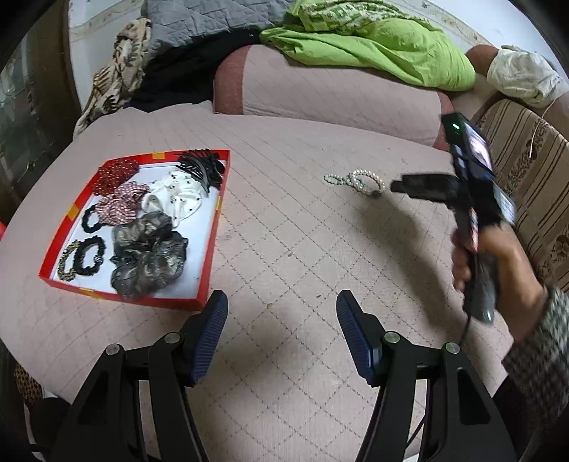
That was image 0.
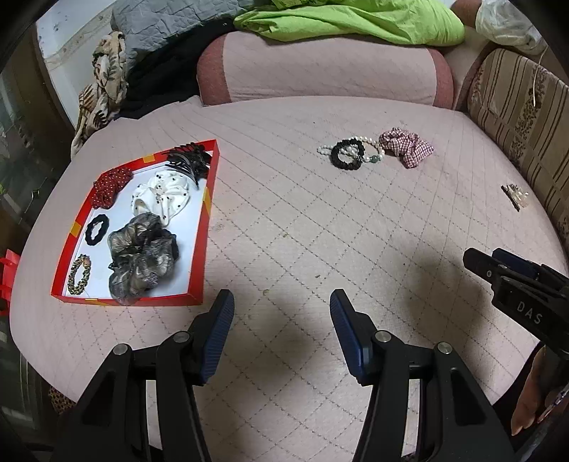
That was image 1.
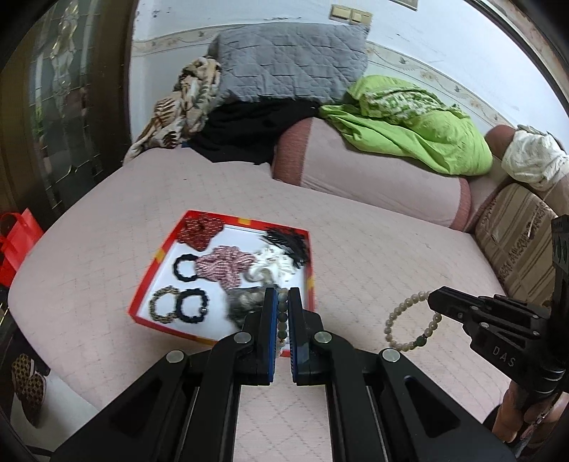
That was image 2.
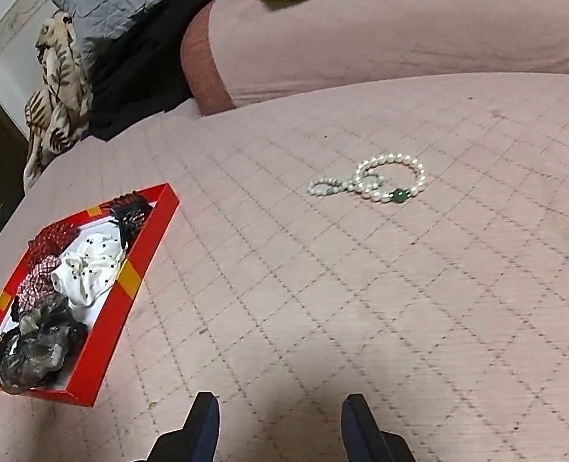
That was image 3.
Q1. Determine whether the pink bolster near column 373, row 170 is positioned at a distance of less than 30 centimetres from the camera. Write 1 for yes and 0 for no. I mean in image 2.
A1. 0

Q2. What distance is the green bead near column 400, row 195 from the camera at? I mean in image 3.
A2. The range from the camera to the green bead near column 400, row 195 is 29.7 centimetres.

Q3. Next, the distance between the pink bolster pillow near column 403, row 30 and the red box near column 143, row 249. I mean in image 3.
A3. The distance of the pink bolster pillow near column 403, row 30 from the red box near column 143, row 249 is about 48.0 centimetres.

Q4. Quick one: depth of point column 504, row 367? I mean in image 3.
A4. Point column 504, row 367 is at a depth of 16.9 centimetres.

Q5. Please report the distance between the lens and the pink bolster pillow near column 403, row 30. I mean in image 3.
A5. The range from the camera to the pink bolster pillow near column 403, row 30 is 47.9 centimetres.

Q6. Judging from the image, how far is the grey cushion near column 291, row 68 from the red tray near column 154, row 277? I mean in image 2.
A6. From the grey cushion near column 291, row 68 to the red tray near column 154, row 277 it is 76.1 centimetres.

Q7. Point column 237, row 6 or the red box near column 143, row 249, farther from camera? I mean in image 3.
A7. Of point column 237, row 6 and the red box near column 143, row 249, the one sitting further away is point column 237, row 6.

